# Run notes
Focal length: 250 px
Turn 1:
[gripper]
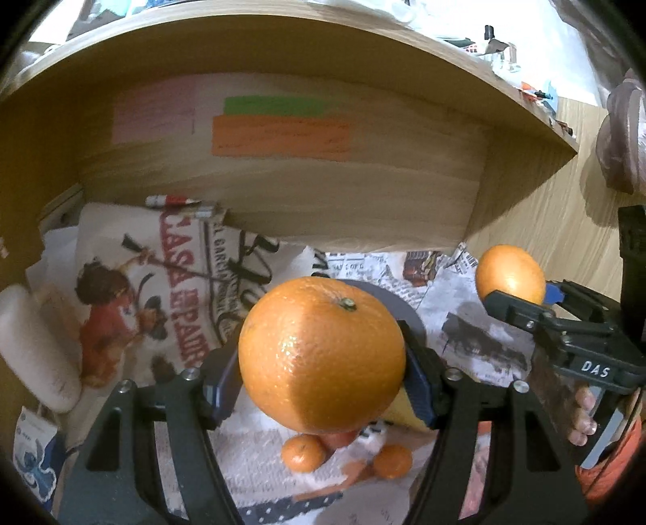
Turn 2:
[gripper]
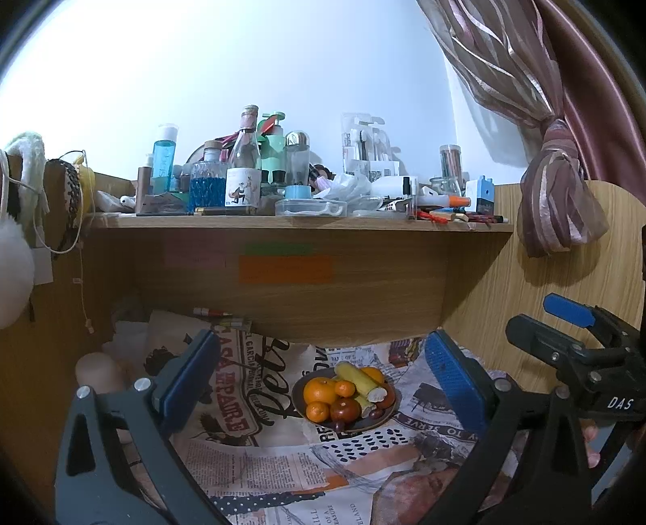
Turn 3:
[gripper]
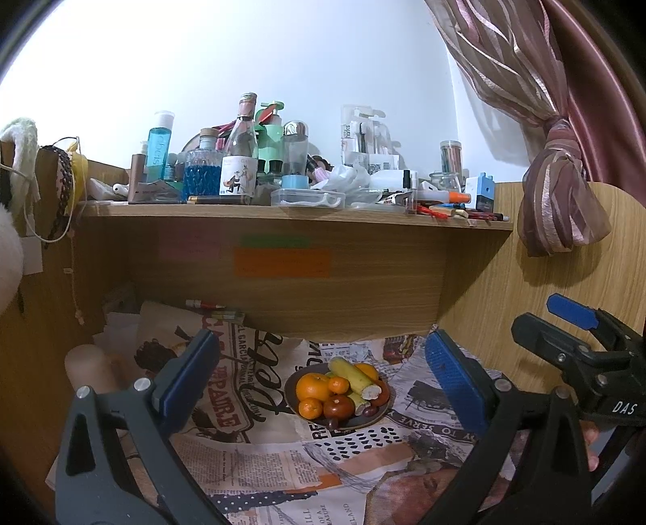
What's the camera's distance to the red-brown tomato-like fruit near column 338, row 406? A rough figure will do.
About 0.34 metres.
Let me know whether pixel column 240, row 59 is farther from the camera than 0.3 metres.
Yes.
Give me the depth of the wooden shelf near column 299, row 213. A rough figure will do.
About 0.29 metres.
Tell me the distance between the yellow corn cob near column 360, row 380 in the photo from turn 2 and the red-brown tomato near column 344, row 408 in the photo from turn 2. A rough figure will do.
About 0.06 metres.
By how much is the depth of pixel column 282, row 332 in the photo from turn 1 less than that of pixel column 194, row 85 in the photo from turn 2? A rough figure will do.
0.35 metres.
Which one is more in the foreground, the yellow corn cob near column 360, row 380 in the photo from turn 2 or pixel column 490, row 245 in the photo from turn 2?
The yellow corn cob near column 360, row 380 in the photo from turn 2.
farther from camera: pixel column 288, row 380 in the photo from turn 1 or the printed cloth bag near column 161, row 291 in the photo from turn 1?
The printed cloth bag near column 161, row 291 in the photo from turn 1.
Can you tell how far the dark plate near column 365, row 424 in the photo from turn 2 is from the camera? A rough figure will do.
About 0.34 metres.
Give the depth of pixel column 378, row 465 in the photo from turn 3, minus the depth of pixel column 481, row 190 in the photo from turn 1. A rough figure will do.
-0.19 metres.
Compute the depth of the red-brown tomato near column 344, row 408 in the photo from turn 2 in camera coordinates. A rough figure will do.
About 0.34 metres.
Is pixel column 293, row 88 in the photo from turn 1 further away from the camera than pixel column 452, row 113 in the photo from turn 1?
No.
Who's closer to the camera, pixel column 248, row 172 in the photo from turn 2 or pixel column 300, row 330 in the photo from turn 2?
Pixel column 248, row 172 in the photo from turn 2.
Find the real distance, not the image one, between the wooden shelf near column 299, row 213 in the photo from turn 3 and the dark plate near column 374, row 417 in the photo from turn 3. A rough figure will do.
About 0.34 metres.
